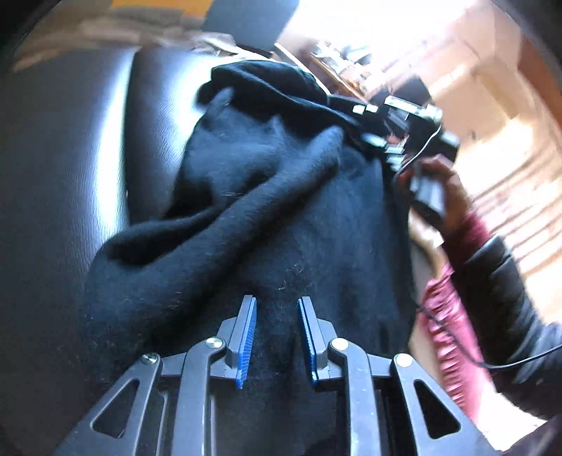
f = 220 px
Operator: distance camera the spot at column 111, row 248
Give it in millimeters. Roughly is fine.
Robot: about 91 millimetres
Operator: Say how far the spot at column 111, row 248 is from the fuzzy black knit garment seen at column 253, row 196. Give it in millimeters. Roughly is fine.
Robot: about 90 millimetres
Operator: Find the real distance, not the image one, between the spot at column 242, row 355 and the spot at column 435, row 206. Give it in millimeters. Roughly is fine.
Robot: about 225 millimetres
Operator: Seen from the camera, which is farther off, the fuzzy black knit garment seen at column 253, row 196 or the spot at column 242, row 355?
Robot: the fuzzy black knit garment seen at column 253, row 196
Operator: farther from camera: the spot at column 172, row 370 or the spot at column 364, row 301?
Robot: the spot at column 364, row 301
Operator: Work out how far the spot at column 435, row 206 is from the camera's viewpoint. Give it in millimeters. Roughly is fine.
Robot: about 181 millimetres
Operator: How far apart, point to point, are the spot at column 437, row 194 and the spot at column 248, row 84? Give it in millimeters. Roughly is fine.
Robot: about 248 millimetres
